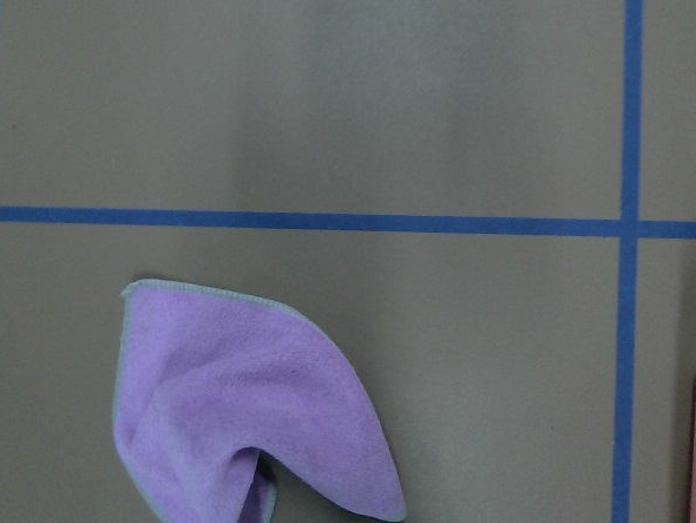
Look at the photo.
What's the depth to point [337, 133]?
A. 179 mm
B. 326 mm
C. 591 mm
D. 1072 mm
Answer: B.
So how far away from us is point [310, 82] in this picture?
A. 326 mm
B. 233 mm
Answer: A.
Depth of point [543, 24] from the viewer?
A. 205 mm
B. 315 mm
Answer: B.
